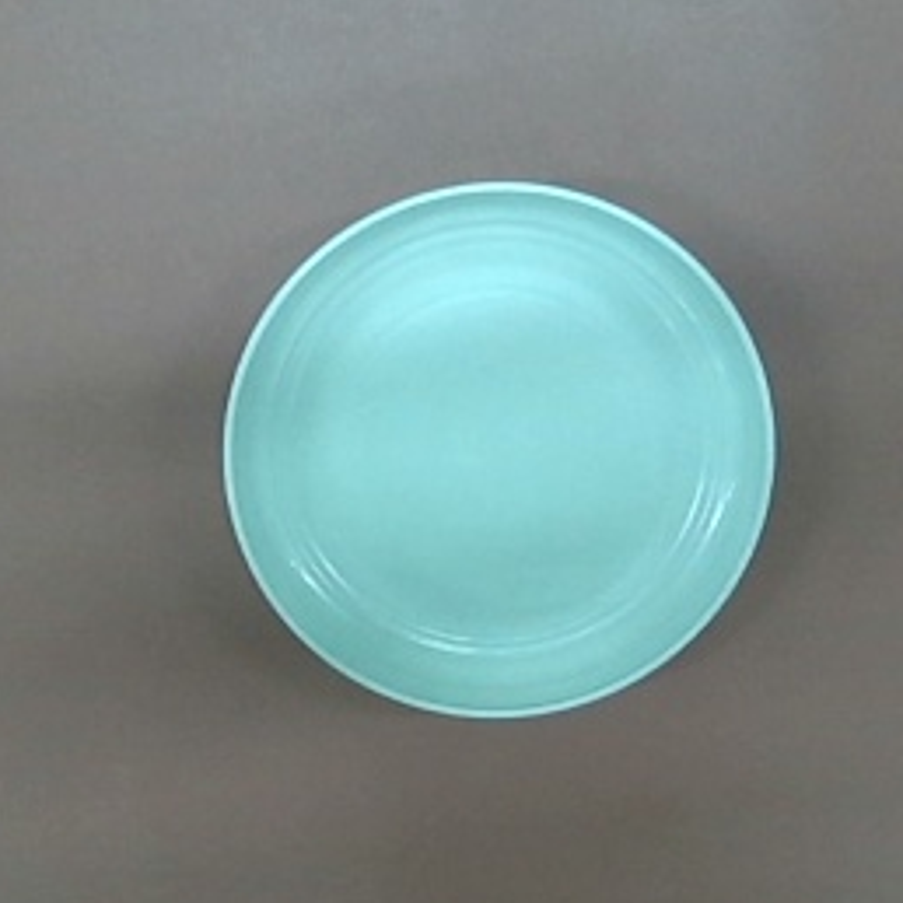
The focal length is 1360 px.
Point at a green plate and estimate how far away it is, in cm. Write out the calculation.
Position in the image: (498, 428)
Edges: (247, 551), (754, 348)
Size in the image = √((754 − 247)² + (551 − 348)²) = 546 px
Actual size ≈ 19.6 cm
Depth = focal length × actual size / size in the image = 1360 × 19.6 / 546 = 48.8 cm
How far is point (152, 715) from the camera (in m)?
0.544
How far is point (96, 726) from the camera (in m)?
0.545
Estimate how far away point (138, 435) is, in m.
0.513
